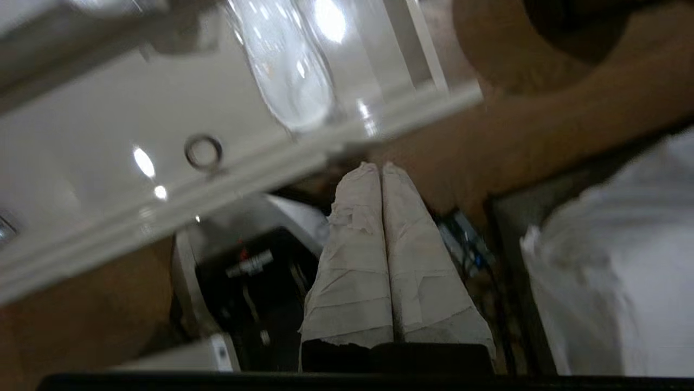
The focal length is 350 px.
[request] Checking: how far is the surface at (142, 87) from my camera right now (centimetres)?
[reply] 57.4 cm, roughly.
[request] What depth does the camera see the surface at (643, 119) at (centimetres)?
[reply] Maybe 103.9 cm.
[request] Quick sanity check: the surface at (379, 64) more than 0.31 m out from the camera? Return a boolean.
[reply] True
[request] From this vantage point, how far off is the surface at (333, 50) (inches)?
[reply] 22.2 in or so.
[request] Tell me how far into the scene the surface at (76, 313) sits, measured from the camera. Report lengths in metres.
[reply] Maybe 1.163 m.
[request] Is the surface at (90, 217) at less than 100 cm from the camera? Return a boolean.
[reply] True
